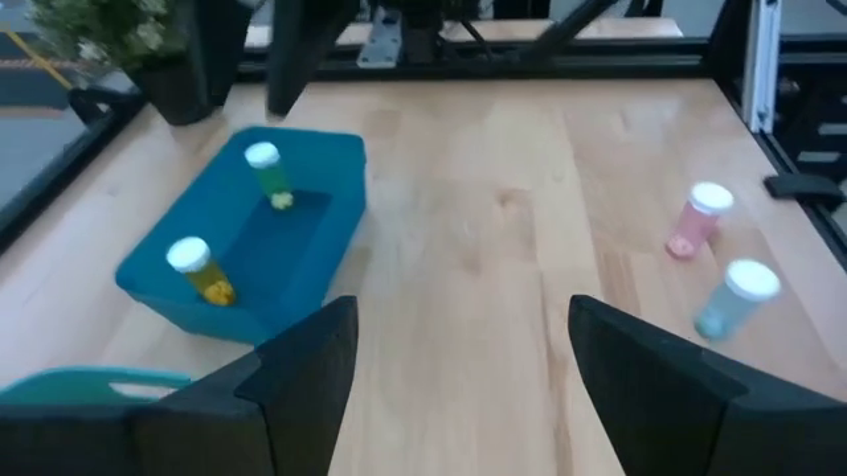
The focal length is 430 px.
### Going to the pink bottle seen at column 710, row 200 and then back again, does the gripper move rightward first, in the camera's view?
Yes

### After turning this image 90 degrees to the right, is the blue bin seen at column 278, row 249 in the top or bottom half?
Top

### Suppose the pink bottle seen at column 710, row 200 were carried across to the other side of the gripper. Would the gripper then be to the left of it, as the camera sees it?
No

